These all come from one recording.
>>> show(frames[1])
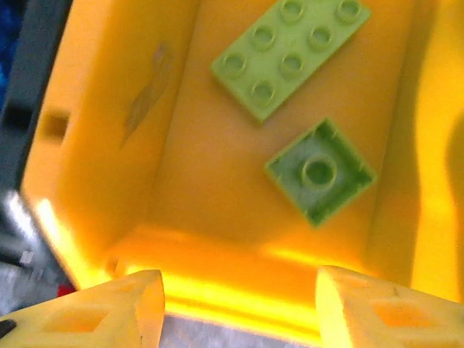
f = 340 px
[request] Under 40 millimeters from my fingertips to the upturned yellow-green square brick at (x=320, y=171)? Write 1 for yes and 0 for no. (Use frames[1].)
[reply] 0
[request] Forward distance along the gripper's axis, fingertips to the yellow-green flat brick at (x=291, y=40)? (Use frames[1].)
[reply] About 73 millimeters
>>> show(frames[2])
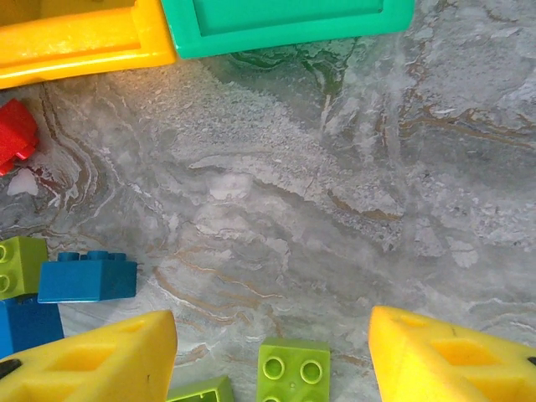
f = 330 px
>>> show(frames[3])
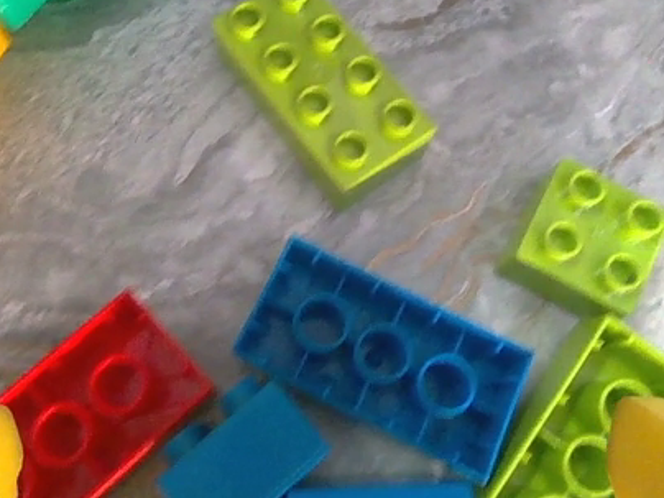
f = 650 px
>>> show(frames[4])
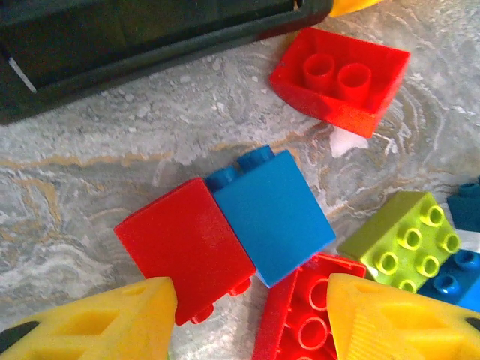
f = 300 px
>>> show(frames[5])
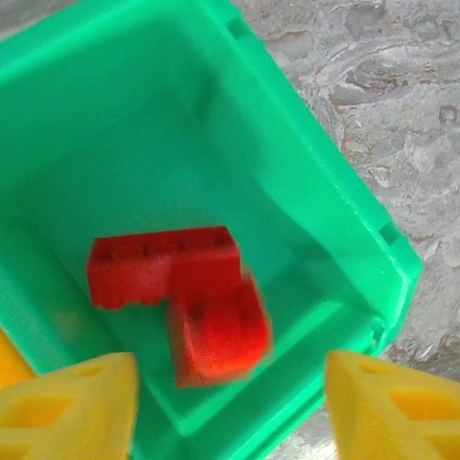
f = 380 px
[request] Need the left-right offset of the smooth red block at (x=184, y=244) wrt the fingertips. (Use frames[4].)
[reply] Left: 21 millimeters
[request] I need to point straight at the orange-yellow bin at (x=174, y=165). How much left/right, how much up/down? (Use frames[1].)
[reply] Left: 28 millimeters; up: 4 millimeters
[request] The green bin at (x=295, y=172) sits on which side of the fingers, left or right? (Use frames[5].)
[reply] Right
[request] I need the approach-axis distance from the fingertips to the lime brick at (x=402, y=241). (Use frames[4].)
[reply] About 37 millimeters
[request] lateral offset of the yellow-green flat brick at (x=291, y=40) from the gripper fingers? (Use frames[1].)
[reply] Right: 21 millimeters
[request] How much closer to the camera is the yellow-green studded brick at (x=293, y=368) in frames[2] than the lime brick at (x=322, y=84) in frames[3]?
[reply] 34 millimeters
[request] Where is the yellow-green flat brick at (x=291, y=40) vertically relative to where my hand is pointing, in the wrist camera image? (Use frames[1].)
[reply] Up: 57 millimeters
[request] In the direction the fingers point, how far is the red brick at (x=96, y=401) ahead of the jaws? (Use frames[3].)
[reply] About 42 millimeters
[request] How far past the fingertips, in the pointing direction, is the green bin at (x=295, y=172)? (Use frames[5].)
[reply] About 73 millimeters
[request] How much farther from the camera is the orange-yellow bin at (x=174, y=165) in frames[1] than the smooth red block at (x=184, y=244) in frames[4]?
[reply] 55 millimeters
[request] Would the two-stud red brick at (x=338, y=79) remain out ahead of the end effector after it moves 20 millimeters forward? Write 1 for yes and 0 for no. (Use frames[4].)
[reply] 1
